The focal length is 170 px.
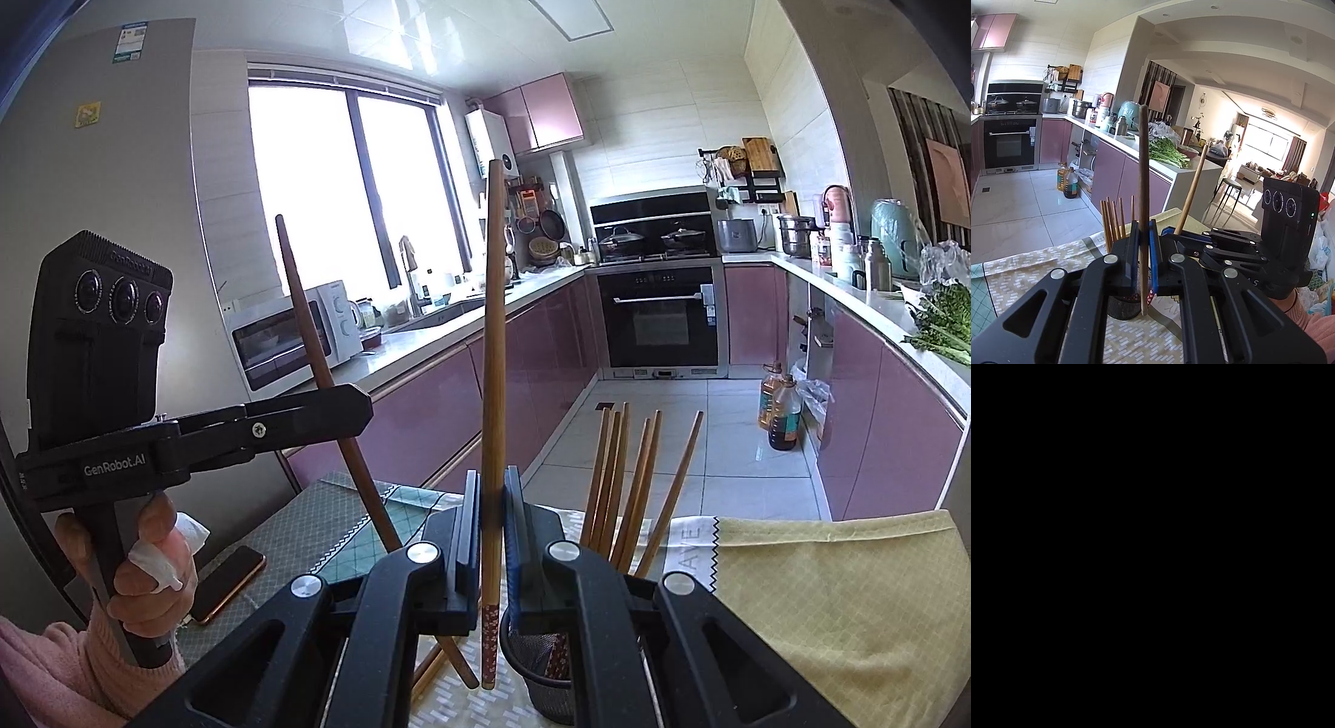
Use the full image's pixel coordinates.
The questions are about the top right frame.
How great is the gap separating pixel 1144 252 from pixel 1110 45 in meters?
2.381

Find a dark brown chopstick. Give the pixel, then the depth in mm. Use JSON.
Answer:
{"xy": [1144, 182], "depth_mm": 112}

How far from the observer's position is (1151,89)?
10.882ft

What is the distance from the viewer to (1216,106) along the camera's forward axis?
5073 mm

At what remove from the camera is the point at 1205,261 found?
140mm

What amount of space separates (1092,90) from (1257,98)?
11.675 feet

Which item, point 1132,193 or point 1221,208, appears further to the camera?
point 1221,208

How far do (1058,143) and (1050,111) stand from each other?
455mm

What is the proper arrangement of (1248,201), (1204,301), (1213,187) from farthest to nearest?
1. (1248,201)
2. (1213,187)
3. (1204,301)

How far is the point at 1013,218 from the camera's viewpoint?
3.742 feet

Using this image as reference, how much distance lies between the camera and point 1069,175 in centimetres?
165.8

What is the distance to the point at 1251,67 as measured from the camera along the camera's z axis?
81.61 inches

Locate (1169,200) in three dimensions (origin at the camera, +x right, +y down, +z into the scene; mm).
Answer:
(84, 93, 887)

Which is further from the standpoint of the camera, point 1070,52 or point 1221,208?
point 1221,208

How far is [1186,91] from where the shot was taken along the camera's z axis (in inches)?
166.40

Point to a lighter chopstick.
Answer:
(1192,190)

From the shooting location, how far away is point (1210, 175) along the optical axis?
114.6cm

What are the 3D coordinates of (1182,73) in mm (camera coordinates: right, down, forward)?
(778, -2708, 3650)

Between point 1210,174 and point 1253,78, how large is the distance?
2.890 meters

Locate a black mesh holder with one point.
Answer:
(1122, 307)
